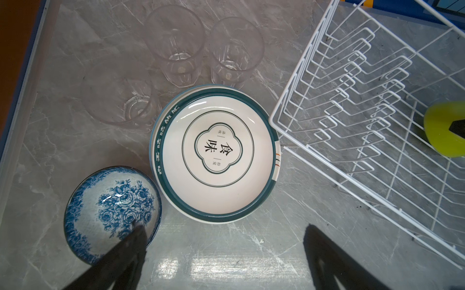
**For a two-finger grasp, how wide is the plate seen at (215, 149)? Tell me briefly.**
The plate seen at (215, 149) is approximately 20.4 centimetres in width.

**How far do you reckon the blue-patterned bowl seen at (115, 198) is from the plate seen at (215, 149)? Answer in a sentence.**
The 3D distance between the blue-patterned bowl seen at (115, 198) and the plate seen at (215, 149) comes to 17.1 centimetres.

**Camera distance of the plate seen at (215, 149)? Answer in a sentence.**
The camera is separated from the plate seen at (215, 149) by 26.6 centimetres.

